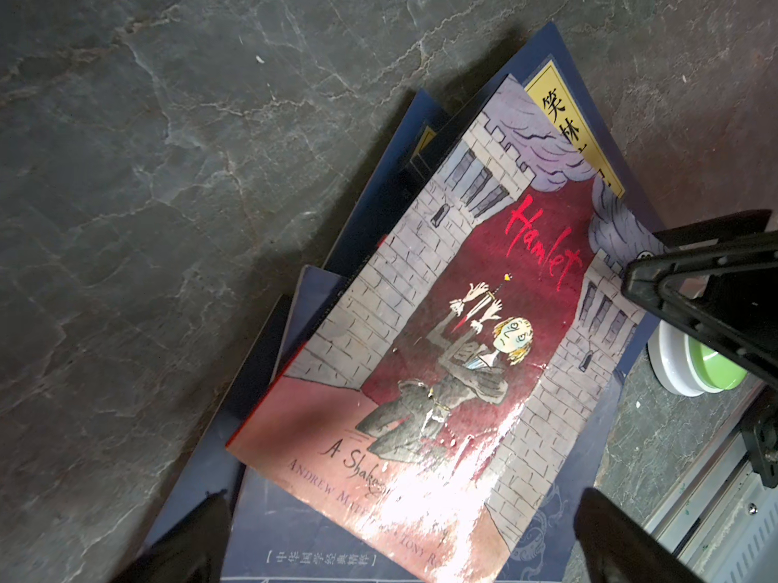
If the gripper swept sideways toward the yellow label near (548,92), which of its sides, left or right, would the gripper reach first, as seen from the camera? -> left
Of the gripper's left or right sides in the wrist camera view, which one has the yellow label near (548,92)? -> right
